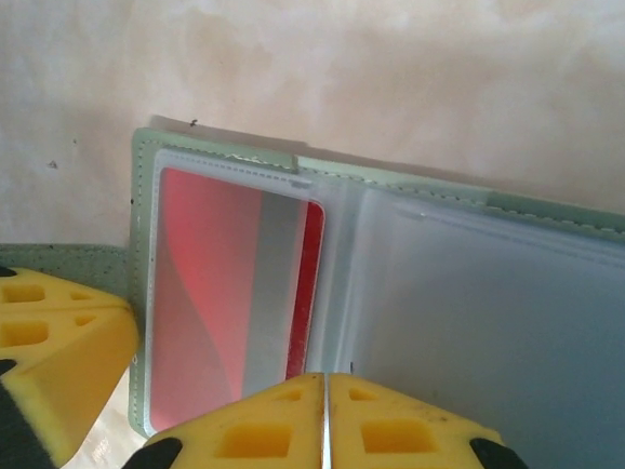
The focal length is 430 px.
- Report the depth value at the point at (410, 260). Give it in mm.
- 87 mm.
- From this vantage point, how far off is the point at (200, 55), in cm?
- 11.6 cm.
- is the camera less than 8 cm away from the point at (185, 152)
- No.
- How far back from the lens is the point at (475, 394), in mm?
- 80 mm.
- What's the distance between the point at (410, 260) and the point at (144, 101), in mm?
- 96 mm.
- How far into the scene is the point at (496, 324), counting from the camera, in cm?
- 7.6 cm.
